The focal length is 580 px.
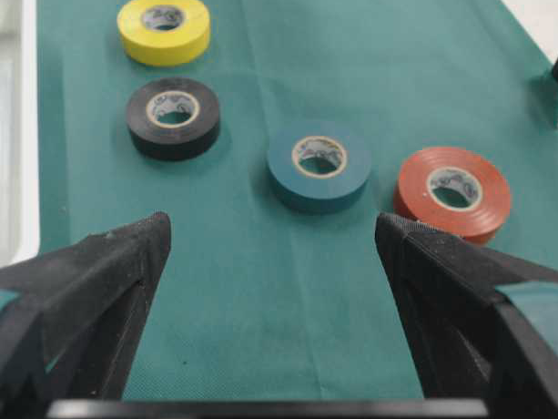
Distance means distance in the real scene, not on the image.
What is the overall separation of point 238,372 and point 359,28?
325mm

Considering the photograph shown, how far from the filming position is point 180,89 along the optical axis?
42.8cm

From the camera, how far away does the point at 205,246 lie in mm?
371

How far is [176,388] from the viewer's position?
1.033ft

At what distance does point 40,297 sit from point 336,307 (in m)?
0.269

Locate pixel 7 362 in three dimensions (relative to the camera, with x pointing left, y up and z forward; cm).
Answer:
(4.2, -2.4, 8.9)

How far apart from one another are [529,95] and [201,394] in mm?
344

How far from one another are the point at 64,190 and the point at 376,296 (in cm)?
21.6

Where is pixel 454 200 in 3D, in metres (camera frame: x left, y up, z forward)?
(-0.121, 0.006, 0.403)

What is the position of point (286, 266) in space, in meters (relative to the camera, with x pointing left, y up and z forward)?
(-0.005, -0.036, 0.366)

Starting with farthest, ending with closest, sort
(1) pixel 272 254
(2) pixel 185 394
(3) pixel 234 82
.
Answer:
(3) pixel 234 82 → (1) pixel 272 254 → (2) pixel 185 394

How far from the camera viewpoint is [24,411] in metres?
0.085

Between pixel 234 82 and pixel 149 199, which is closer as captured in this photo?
pixel 149 199

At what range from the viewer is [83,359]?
129mm

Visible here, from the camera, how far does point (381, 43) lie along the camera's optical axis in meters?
0.501

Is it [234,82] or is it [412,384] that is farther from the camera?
[234,82]

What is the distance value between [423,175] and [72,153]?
0.244 m

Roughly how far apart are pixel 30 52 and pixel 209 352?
252 mm

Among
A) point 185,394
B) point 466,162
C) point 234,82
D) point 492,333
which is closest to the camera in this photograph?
point 492,333

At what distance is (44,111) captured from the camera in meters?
0.432

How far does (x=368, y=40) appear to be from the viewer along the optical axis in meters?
0.503

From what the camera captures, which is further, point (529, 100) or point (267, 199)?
point (529, 100)

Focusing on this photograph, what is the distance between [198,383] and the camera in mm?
318
